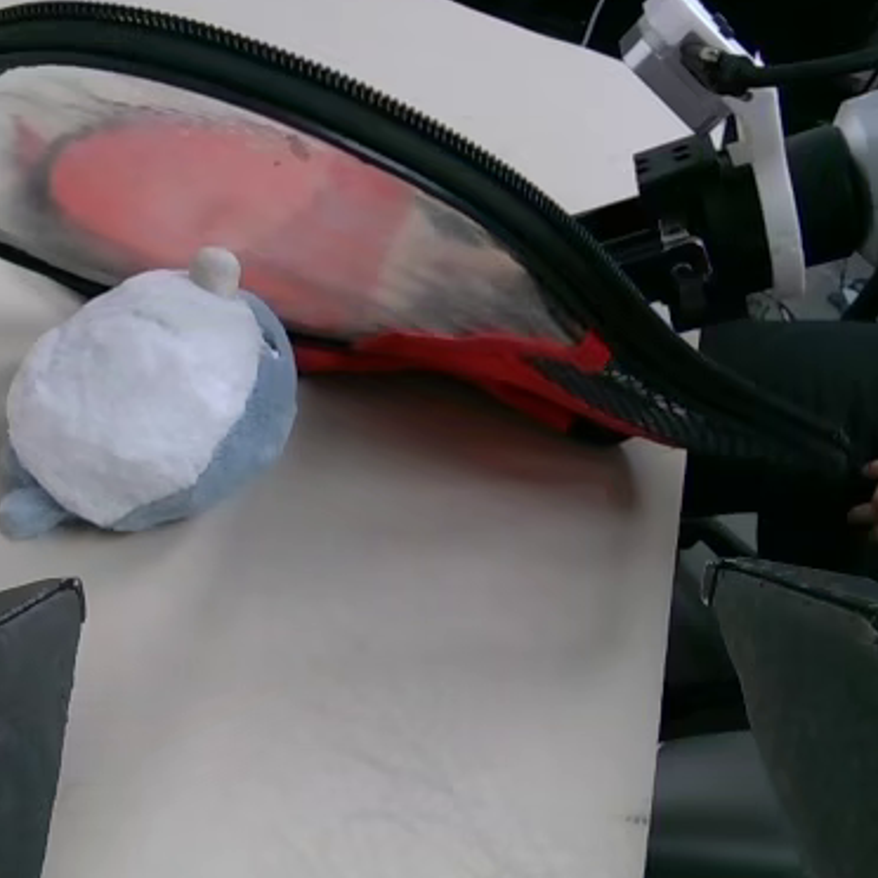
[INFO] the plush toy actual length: 8.3 centimetres
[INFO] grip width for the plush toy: 5.5 centimetres
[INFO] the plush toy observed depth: 21.4 centimetres
